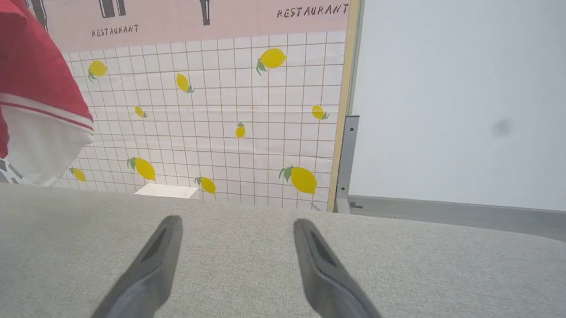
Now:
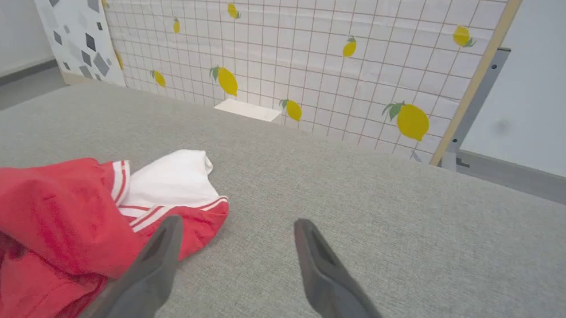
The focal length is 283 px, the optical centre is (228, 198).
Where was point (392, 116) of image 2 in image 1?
[287, 178]
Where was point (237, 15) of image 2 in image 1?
[144, 115]
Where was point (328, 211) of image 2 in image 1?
[219, 261]
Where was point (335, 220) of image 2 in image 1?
[224, 267]
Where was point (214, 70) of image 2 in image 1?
[131, 161]
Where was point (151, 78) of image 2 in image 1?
[71, 175]
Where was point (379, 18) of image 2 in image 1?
[256, 107]
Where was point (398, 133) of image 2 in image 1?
[296, 190]
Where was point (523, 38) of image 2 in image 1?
[364, 106]
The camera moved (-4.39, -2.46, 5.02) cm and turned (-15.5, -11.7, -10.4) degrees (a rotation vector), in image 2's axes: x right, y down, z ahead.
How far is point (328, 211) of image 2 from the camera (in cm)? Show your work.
In image 1: (219, 261)
Lens distortion: small
Corrected for the turn = (219, 261) rotated by (15.5, 11.7, 10.4) degrees = (273, 186)
Parallax in x = 273 - 328 = -55 px
Pixels from centre = 273 - 228 = 45 px
Depth = (focal length * move right - pixels from centre * move ahead) / parallax = (283 * (-4.39) - 45 * 5.02) / (-55) = (-1242.37 - 225.9) / (-55) = -1468.27 / (-55) = 26.7 cm
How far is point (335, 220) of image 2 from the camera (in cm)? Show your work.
In image 1: (224, 267)
Lens distortion: small
Corrected for the turn = (224, 267) rotated by (15.5, 11.7, 10.4) degrees = (276, 193)
Parallax in x = 276 - 335 = -59 px
Pixels from centre = 276 - 228 = 48 px
Depth = (focal length * move right - pixels from centre * move ahead) / parallax = (283 * (-4.39) - 48 * 5.02) / (-59) = (-1242.37 - 240.96) / (-59) = -1483.33 / (-59) = 25.1 cm
